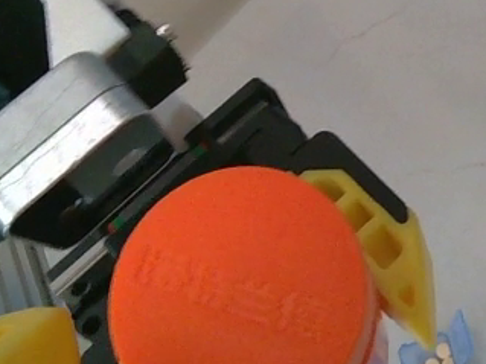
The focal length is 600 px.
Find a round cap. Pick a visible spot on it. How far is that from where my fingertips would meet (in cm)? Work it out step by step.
Where the fingertips would meet: at (333, 339), depth ≈ 9.4 cm
Round cap: at (244, 311), depth ≈ 10.9 cm
Forward = object depth - fingertip depth = 10.9 - 9.4 = 1.5 cm
Right of the fingertips ≈ -1.6 cm
Down from the fingertips ≈ 0.0 cm
Total distance = sqrt(forward^2 + right^2 + down^2) = sqrt(1.5^2 + (-1.6)^2 + 0.0^2) = 2.2 cm
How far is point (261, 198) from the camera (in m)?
0.118
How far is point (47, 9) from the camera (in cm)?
15.6
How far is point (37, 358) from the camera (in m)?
0.083
